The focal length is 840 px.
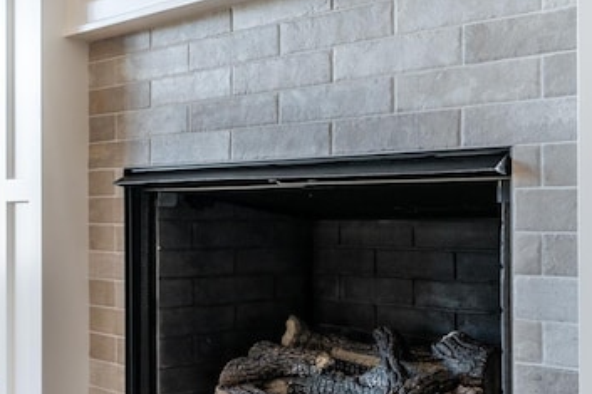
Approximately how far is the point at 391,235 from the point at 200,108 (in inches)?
22.2

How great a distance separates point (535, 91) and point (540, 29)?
9cm

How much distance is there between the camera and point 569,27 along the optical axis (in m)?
1.22

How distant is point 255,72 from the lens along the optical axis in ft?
5.57

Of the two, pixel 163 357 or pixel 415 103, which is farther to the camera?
pixel 163 357

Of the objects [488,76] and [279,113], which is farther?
[279,113]

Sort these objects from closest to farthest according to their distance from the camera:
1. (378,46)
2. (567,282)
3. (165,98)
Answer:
(567,282)
(378,46)
(165,98)

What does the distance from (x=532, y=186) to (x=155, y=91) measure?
973mm

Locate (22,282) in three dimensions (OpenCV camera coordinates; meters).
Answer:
(-0.67, 0.21, 2.06)

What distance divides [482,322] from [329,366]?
364 mm

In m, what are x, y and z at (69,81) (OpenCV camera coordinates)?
(-0.56, -0.28, 2.06)

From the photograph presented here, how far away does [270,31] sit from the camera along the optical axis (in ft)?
5.46

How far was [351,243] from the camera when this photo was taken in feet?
6.94

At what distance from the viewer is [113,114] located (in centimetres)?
203

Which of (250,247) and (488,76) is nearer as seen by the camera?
(488,76)

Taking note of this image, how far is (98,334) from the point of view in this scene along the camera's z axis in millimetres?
2052

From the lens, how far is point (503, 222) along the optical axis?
1313 mm

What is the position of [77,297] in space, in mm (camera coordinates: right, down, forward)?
(-535, 247, 2058)

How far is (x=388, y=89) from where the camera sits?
4.80 feet

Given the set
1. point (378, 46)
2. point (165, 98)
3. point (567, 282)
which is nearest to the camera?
point (567, 282)

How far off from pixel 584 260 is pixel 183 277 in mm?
1093

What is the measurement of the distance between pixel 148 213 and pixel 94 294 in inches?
10.4

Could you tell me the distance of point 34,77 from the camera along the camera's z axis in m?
2.03
